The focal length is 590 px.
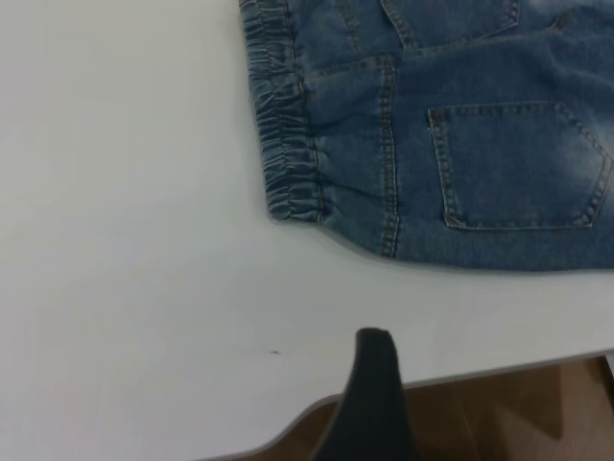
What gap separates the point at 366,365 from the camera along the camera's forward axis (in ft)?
0.371

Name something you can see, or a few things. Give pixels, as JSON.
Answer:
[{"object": "waistband", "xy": [288, 145]}]
